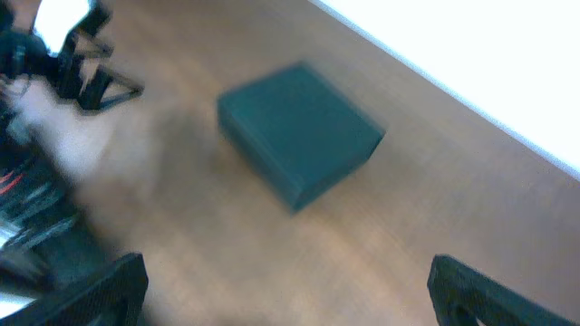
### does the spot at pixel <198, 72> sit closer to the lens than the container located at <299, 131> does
nope

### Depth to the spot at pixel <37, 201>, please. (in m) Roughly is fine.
0.38 m

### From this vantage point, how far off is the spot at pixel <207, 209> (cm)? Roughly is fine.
44 cm

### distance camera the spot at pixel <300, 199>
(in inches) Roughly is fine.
16 in

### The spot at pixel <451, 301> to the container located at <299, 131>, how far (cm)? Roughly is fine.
36 cm

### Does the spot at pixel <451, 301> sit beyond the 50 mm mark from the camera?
yep

